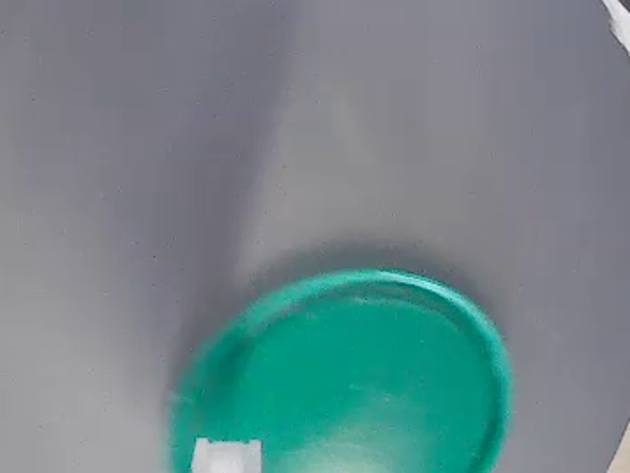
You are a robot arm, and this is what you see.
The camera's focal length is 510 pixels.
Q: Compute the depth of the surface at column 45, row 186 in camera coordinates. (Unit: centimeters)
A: 10.4 cm
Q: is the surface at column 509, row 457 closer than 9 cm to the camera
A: nope
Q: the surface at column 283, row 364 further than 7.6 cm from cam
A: yep
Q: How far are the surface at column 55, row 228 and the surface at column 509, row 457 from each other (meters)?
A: 0.141 m
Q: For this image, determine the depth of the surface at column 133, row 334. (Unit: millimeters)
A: 106 mm
